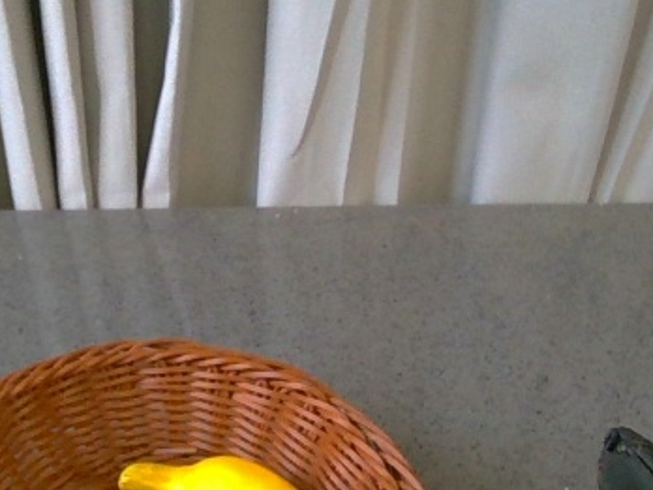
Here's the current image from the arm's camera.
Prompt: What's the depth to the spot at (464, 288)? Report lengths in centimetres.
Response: 54.9 centimetres

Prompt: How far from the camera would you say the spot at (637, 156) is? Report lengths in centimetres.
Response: 64.3 centimetres

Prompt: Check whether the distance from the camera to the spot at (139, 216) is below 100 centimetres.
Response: Yep

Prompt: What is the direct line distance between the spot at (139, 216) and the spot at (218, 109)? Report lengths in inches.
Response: 4.4 inches

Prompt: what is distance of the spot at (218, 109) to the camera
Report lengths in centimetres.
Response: 61.2 centimetres

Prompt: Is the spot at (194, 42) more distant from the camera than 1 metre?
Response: Nope

